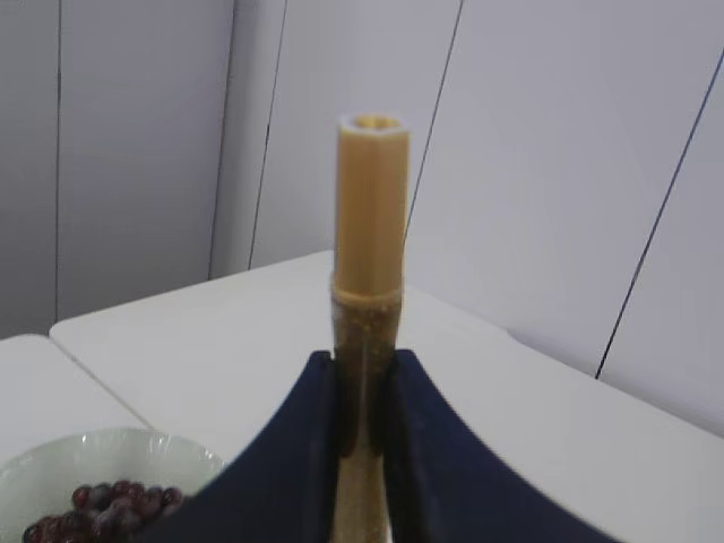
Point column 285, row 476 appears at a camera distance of 7.3 cm.
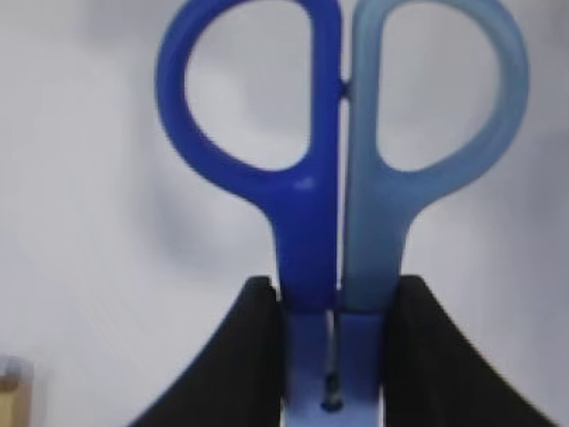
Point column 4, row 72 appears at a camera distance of 18.9 cm.
